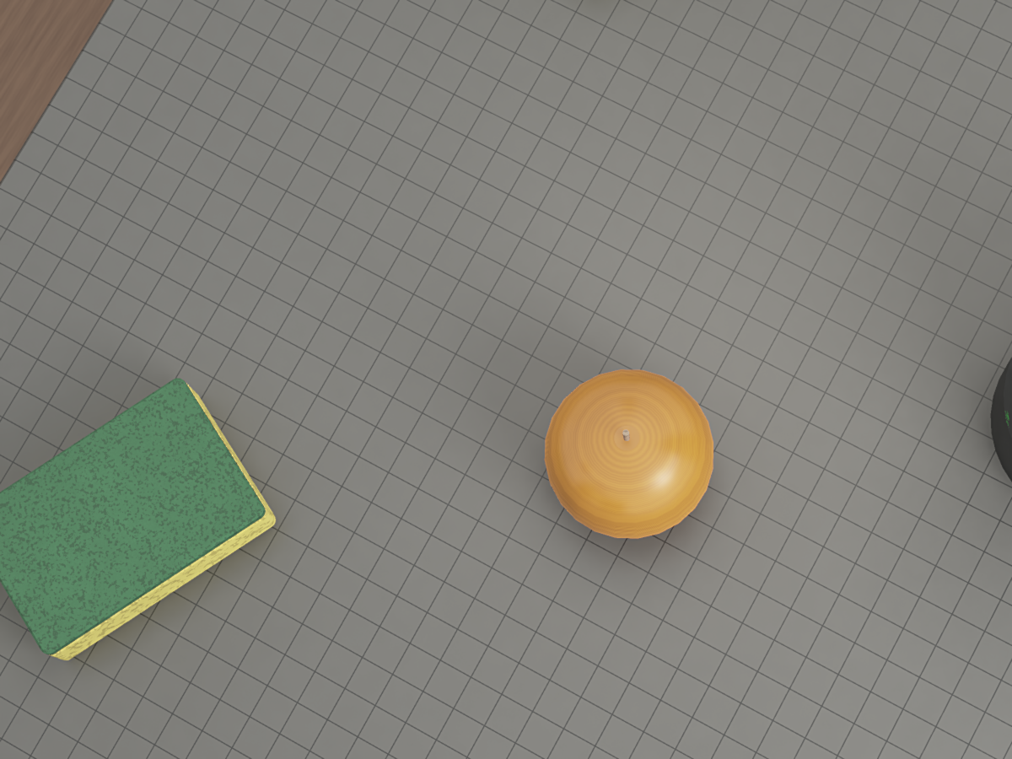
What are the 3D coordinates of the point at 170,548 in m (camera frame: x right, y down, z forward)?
(-0.136, 0.069, 0.880)

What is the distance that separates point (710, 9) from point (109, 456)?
12.70 inches

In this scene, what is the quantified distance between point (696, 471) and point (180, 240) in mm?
254

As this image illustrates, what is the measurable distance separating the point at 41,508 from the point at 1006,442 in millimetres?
392

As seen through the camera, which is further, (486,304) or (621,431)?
(486,304)

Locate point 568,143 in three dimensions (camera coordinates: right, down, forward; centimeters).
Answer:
(2.7, -10.2, 93.5)

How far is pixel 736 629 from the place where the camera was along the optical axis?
88.2 centimetres

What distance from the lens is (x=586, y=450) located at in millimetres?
843

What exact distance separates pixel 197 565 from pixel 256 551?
28mm

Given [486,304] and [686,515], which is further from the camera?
[486,304]

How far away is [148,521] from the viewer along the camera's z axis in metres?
0.884

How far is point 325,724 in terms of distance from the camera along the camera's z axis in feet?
2.912

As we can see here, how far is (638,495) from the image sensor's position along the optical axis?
2.758ft

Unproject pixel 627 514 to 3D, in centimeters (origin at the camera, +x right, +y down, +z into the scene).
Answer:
(4.7, 5.3, 84.6)

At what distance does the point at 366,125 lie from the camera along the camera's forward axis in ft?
3.102

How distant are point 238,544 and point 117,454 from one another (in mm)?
62

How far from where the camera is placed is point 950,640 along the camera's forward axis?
0.874 meters

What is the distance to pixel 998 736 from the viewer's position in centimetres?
86.3

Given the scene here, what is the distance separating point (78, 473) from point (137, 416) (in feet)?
0.111

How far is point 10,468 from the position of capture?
3.031 feet

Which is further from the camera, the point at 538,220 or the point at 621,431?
the point at 538,220
